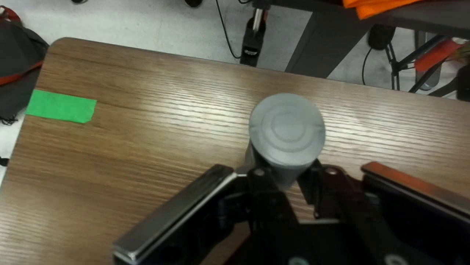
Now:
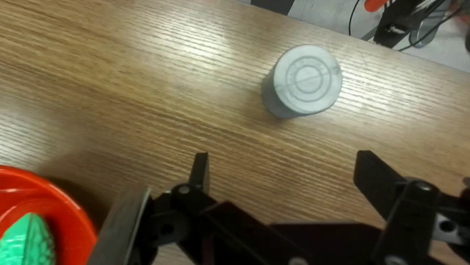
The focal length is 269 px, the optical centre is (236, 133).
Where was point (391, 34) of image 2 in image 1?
[467, 95]
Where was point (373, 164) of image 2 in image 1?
on the gripper
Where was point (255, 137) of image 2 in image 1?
hidden
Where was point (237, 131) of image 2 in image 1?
hidden
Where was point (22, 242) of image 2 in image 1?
out of view
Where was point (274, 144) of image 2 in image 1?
hidden
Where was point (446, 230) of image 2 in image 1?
on the gripper
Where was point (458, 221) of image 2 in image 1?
on the gripper
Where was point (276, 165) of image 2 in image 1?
hidden
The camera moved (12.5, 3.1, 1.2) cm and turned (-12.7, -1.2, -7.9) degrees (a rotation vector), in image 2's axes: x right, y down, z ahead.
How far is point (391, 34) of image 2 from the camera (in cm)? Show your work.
Same point in image 1: (467, 95)
Lens distortion: small
Corrected for the turn = (467, 95) rotated by (12.7, 1.2, 7.9) degrees = (495, 66)
Disparity in x = 495 - 391 = 104 px
Pixels from centre = 495 - 236 = 259 px
Depth = (focal length × move right - pixels from centre × move ahead) / disparity = (269 × 12.5 - 259 × 1.2) / 104 = (3362.5 - 310.8) / 104 = 3051.7 / 104 = 29.3 cm
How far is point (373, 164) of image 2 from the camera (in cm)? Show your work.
Same point in image 1: it moves with the camera, so can't triangulate
Depth by eye ≈ 14.2 cm
